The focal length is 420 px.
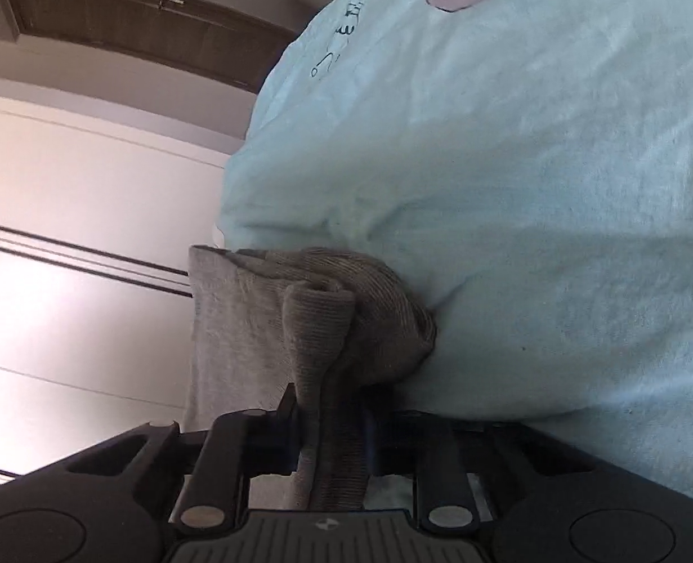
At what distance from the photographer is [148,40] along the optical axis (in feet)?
7.62

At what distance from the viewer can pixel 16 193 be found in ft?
3.25

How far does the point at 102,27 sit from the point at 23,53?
74.3 cm

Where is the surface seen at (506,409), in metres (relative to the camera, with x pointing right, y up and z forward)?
(0.042, -0.033, 0.100)

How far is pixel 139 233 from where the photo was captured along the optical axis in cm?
119.2

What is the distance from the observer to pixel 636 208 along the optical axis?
7.5 centimetres

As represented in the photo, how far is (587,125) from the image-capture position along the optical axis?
88 millimetres

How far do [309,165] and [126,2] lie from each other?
266.1 centimetres

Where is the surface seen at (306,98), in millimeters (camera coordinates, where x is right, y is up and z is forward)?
(-27, 128, 272)

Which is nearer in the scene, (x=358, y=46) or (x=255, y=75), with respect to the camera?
(x=358, y=46)

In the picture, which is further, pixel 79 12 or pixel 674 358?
pixel 79 12

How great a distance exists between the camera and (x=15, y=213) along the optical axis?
0.99m

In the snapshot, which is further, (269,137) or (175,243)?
(175,243)

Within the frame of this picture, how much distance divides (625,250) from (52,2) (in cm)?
321.2

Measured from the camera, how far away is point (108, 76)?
2.43 metres

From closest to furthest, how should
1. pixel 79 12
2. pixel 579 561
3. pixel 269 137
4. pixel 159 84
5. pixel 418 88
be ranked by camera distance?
pixel 579 561 → pixel 418 88 → pixel 269 137 → pixel 79 12 → pixel 159 84

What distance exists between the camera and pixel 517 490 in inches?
2.41

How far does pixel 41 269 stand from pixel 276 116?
1.13 metres

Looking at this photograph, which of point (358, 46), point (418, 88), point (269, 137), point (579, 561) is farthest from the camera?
point (269, 137)

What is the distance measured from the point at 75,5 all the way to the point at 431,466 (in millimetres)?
3120

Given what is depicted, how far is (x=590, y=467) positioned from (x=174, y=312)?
4.375ft

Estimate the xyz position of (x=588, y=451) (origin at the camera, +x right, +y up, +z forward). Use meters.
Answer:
(0.055, -0.037, 0.078)

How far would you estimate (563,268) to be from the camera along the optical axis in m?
0.09
